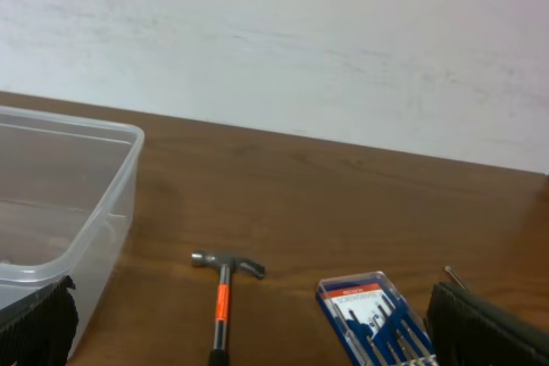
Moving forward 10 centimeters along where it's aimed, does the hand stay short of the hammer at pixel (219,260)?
Yes
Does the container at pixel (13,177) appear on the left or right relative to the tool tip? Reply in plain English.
The container at pixel (13,177) lies to the gripper's left.
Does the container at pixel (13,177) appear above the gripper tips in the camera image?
Yes.
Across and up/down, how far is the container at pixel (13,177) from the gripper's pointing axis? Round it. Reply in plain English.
In the gripper frame, pointing the fingers straight at the container at pixel (13,177) calls for a shift of 23 centimeters to the left and 8 centimeters down.
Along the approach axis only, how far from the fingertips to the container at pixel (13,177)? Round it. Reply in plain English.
To be level with the container at pixel (13,177), the gripper must still advance 25 centimeters.
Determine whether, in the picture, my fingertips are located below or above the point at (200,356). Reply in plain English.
The fingertips appear above the point at (200,356) in the picture.
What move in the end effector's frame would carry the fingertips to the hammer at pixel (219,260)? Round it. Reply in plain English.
In the tool frame, the offset from the fingertips to the hammer at pixel (219,260) is 3 centimeters to the left, 14 centimeters down and 21 centimeters forward.
